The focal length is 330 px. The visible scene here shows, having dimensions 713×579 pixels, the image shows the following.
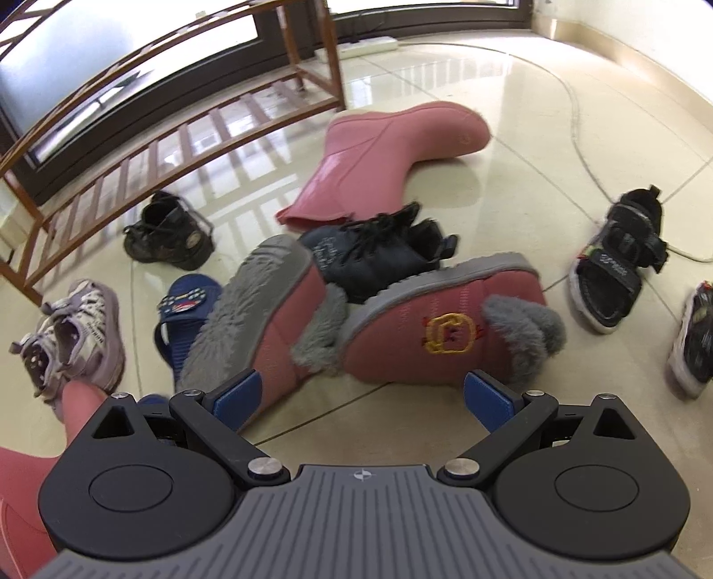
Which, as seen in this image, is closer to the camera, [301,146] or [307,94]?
[301,146]

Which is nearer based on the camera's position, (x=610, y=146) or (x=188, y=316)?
(x=188, y=316)

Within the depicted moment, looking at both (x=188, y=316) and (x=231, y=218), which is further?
(x=231, y=218)

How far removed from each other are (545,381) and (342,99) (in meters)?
0.50

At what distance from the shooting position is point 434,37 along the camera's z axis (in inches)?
31.56

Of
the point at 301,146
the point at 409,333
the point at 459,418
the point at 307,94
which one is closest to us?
the point at 409,333

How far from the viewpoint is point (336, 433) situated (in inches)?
10.81

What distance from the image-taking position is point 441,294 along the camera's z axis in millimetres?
245

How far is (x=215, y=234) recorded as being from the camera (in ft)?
1.38

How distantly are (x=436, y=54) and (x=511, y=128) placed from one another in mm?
420

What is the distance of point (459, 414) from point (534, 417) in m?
0.21

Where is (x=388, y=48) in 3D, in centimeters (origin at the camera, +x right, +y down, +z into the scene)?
(6.5, -67.7, 74.0)

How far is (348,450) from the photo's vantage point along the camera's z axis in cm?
26.6

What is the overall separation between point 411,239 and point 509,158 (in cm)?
28.9

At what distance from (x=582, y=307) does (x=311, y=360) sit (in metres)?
0.27

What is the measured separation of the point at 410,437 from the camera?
0.874 ft

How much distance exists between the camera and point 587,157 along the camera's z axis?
44.3 cm

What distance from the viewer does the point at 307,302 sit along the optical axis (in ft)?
0.89

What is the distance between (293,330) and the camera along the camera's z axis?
10.31 inches

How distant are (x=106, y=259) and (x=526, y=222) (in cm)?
63.3

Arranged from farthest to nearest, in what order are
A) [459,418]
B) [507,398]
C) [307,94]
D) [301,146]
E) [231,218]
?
1. [307,94]
2. [301,146]
3. [231,218]
4. [459,418]
5. [507,398]

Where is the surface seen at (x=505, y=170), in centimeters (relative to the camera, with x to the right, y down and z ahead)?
(20.3, -17.7, 43.0)

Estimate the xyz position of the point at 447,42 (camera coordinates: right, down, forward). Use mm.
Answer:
(249, -758, 774)
